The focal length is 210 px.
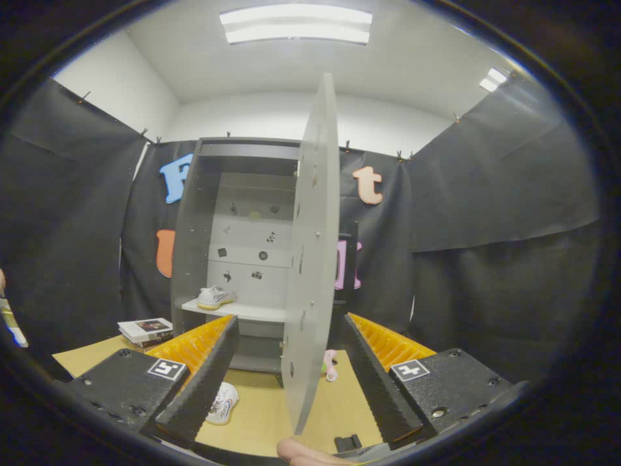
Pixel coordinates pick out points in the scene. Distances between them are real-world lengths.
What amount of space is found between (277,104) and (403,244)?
66.69 inches

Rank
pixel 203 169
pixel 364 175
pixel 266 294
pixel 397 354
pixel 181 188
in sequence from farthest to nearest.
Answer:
pixel 364 175 > pixel 181 188 > pixel 266 294 > pixel 203 169 > pixel 397 354

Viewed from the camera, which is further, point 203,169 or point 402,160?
point 402,160

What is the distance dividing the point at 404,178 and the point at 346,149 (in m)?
0.488

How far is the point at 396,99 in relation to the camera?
65.05 inches

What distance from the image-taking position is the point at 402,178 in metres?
1.420

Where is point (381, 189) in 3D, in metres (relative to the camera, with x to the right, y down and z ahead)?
(0.492, -0.345, 1.381)

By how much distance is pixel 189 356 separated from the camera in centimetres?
7.8

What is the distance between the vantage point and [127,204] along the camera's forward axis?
976 mm

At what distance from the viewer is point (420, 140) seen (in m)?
1.590

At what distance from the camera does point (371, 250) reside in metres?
1.284

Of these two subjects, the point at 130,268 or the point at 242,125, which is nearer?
the point at 130,268

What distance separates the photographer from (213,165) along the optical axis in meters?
0.748

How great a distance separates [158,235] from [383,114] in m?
2.136

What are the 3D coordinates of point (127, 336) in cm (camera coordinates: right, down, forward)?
(-70.8, 46.5, 49.3)

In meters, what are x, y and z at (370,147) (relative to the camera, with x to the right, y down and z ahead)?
(0.485, -0.763, 1.485)

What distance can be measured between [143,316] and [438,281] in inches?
69.13

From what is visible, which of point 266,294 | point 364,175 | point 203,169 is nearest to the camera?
point 203,169

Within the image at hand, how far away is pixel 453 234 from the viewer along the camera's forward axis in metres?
0.942

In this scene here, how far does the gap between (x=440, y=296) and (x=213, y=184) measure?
1.329 metres

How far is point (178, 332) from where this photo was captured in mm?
496

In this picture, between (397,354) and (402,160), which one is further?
(402,160)

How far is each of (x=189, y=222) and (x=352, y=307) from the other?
3.400ft
